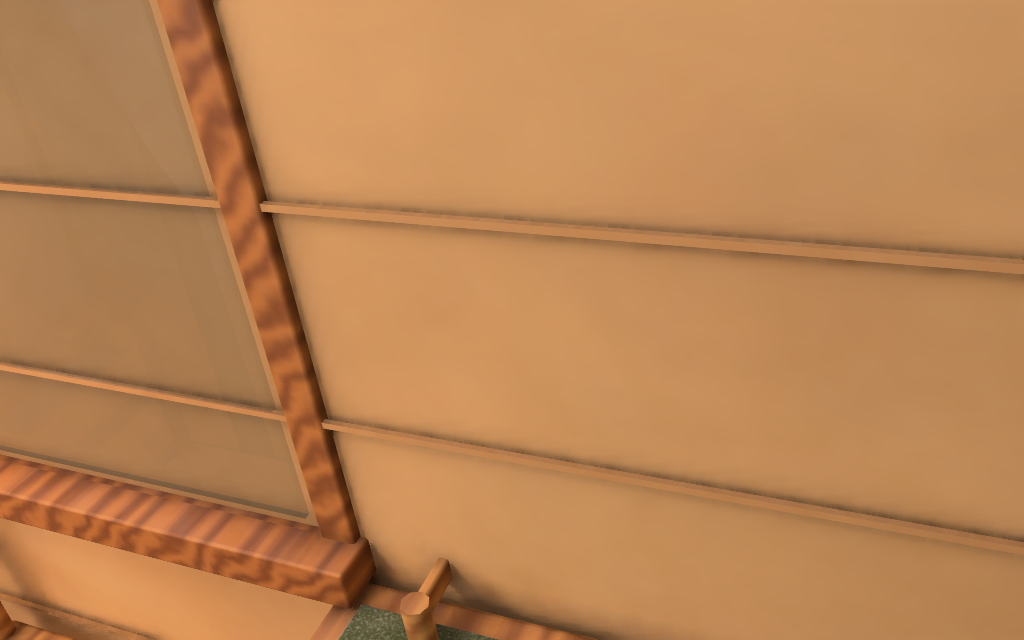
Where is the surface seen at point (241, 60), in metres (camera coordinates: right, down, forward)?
(-0.242, -0.232, 0.851)

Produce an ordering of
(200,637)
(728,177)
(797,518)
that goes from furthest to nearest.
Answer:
(200,637) → (797,518) → (728,177)

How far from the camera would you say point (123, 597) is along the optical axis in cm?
150.1

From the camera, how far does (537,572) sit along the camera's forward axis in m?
1.080

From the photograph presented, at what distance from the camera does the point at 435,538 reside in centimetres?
111.8

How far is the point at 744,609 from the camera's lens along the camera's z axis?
0.985 m

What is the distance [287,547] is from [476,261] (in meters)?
0.509

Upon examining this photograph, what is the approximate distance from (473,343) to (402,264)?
0.103m

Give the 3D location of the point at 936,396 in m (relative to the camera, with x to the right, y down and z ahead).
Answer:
(0.343, 0.062, 0.769)

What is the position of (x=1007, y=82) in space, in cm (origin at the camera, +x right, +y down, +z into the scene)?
(32.5, -15.6, 62.5)

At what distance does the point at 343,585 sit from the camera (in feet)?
3.706

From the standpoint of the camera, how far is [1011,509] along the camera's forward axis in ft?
2.622

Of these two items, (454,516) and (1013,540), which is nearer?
(1013,540)

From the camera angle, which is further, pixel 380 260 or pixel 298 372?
pixel 298 372

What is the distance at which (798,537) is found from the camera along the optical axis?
0.905 m

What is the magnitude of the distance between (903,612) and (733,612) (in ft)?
0.554

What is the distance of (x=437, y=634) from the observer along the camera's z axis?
108.1cm

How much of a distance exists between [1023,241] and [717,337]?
245mm

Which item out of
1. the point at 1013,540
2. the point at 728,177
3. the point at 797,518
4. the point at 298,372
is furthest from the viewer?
the point at 298,372

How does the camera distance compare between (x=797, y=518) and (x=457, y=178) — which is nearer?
(x=457, y=178)

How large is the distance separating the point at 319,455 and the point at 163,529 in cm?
28.7

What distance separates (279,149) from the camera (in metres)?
0.890

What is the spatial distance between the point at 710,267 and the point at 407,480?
0.467m
